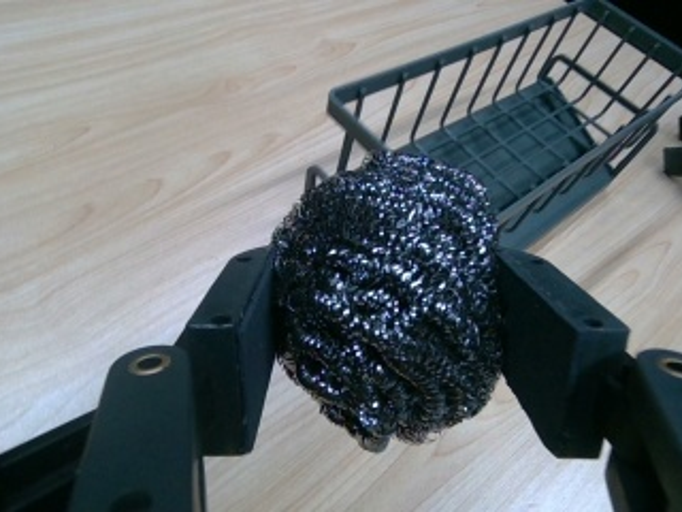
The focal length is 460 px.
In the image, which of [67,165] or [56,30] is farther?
[56,30]

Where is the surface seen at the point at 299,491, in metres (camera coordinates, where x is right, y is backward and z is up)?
(-0.019, -0.207, -0.106)

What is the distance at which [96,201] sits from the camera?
10.56 inches

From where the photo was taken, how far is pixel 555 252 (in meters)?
0.313

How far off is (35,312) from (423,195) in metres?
0.218

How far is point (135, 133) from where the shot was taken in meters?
0.302

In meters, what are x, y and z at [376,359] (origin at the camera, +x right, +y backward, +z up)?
(0.007, -0.086, -0.019)

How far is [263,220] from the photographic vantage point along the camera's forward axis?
0.283 meters

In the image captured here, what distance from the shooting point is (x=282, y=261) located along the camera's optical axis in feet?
0.320

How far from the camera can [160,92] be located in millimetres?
327

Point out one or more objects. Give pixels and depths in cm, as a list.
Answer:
- steel wool scouring ball (386, 306): 8.5 cm
- basket (525, 118): 32.6 cm

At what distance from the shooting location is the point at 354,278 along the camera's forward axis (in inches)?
3.41

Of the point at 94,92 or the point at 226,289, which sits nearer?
the point at 226,289

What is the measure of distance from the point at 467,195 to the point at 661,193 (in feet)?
1.171

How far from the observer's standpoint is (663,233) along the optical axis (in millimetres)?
344

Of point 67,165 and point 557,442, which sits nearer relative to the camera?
point 557,442

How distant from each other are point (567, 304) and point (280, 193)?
0.782 ft
